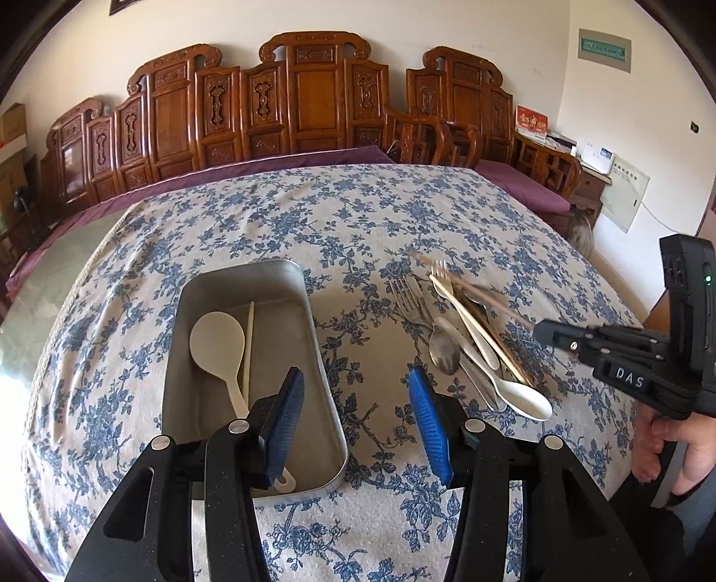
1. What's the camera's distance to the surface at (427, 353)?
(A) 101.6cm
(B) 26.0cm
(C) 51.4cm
B
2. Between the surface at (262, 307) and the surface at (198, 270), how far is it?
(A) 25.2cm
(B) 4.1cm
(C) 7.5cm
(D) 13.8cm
D
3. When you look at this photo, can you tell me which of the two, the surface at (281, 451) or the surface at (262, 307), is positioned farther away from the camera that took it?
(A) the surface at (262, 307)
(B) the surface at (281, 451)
A
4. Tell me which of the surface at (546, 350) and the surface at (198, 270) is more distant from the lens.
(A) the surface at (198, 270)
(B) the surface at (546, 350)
A
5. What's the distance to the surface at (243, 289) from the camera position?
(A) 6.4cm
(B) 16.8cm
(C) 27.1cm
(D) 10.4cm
C
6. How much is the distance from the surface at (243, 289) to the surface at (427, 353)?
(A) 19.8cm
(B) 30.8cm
A
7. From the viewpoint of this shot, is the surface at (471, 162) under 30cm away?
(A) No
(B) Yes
A
